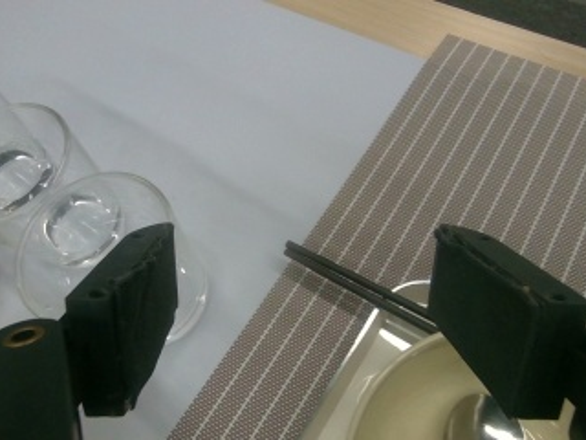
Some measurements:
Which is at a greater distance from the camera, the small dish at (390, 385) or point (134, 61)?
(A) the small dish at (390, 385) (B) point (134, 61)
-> B
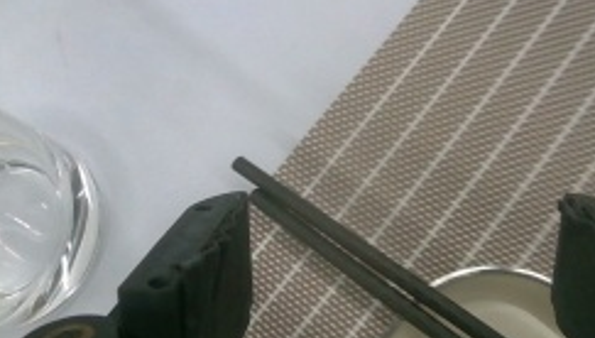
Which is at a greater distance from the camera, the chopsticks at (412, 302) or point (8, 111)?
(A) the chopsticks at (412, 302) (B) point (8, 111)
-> B
